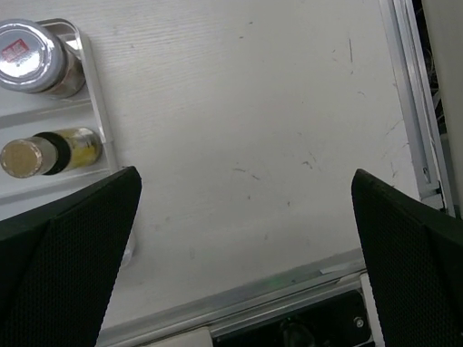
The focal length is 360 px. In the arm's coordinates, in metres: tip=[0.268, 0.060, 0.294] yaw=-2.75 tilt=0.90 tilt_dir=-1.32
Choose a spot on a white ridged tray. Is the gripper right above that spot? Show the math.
White ridged tray: at (4, 116)
Where the gripper would land: (213, 150)
Gap right in the picture ~ -0.224 m
Gap up in the picture ~ 0.035 m
Picture right, in the arm's axes = (cos(yaw), sin(yaw)) = (cos(-2.75), sin(-2.75)) = (-0.924, -0.382)
Picture up, in the arm's axes = (-sin(yaw), cos(yaw)) = (0.382, -0.924)
Move = gap right * picture right + gap up * picture up = -0.224 * (-0.924, -0.382) + 0.035 * (0.382, -0.924) = (0.220, 0.053) m
Target = tip + move = (0.268, 0.060) + (0.220, 0.053) = (0.488, 0.113) m
Distance to move = sqrt(0.220**2 + 0.053**2) = 0.226 m
Lined up (within 0.02 m)? 0.226 >= 0.02, so no
